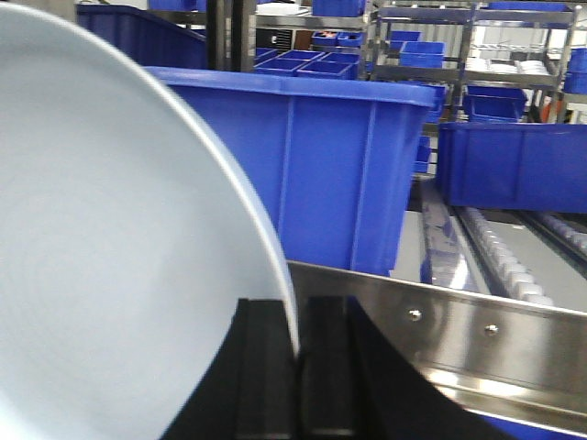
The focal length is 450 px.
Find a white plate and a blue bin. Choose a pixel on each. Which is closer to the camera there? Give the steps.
White plate: pixel (138, 233), depth: about 13.7 cm
Blue bin: pixel (493, 165), depth: about 91.1 cm
Comparison: 13.7 < 91.1
Closer: white plate
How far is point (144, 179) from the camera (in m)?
0.130
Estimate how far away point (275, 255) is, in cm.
11.5
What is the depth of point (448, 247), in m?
0.486
